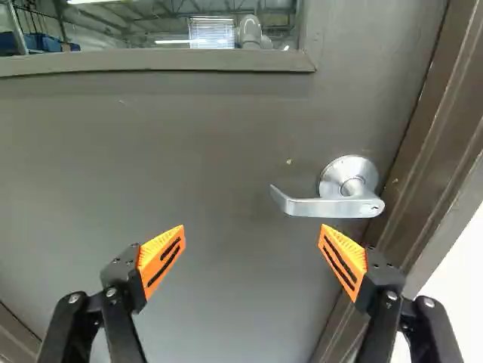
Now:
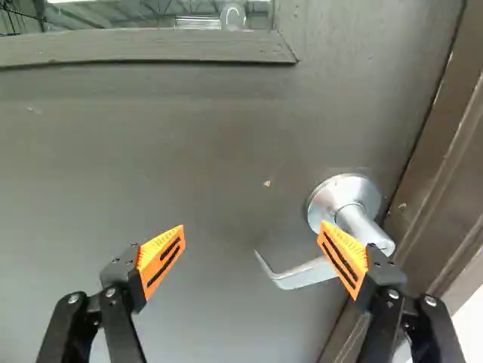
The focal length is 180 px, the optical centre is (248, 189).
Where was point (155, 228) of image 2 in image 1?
[199, 213]
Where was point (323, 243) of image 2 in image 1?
moved
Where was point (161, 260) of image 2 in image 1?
on the gripper
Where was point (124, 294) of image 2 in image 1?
on the gripper
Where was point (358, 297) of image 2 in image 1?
on the gripper
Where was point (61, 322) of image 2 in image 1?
on the gripper
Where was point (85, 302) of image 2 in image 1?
on the gripper
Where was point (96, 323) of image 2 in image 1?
on the gripper
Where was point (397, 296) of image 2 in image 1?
on the gripper
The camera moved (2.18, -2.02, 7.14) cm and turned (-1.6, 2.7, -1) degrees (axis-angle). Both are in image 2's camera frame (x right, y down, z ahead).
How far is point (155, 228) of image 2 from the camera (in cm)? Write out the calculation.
Match in image 1: (199, 213)
Lens distortion: small
Corrected for the turn = (199, 213) rotated by (1.6, -2.7, 1) degrees = (190, 207)
Parallax in x = 190 - 155 = 35 px
Pixels from centre = 190 - 248 = -58 px
Depth = (focal length * move right - pixels from centre * move ahead) / parallax = (180 * 2.18 - (-58) * 7.14) / 35 = (392.4 - (-414.12)) / 35 = 806.52 / 35 = 23.0 cm
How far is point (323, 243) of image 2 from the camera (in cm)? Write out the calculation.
Match in image 1: it moved, so can't triangulate
Depth by eye ~ 17.4 cm
